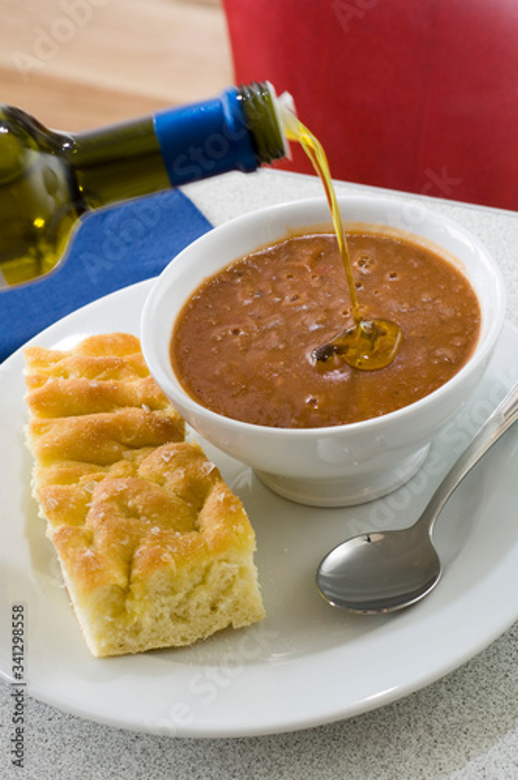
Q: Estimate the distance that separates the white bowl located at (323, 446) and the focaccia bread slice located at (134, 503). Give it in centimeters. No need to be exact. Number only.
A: 7
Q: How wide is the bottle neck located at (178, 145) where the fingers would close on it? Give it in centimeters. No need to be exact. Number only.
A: 3
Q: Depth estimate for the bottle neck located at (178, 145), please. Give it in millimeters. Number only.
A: 507
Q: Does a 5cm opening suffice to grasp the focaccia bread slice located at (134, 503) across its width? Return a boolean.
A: False
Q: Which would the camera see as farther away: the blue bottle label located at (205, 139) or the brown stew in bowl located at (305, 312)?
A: brown stew in bowl
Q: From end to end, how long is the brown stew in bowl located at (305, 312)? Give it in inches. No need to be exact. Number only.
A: 5
